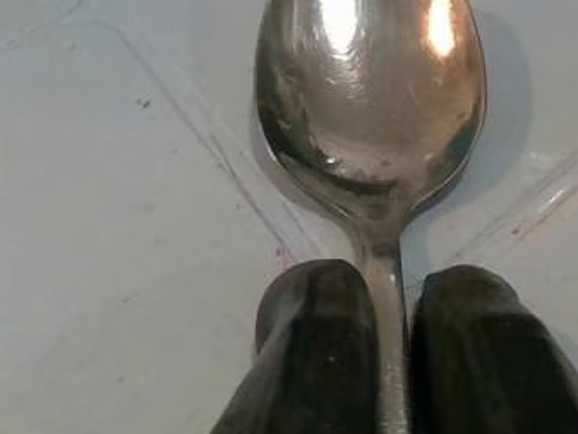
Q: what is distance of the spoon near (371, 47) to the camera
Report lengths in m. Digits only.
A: 0.12
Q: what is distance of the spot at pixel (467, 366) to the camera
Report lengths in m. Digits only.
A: 0.07
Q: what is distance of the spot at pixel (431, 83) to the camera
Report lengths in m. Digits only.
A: 0.12
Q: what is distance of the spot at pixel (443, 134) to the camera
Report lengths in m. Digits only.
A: 0.12
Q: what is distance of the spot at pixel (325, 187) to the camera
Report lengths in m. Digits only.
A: 0.12
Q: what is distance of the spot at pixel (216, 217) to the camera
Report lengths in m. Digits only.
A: 0.12
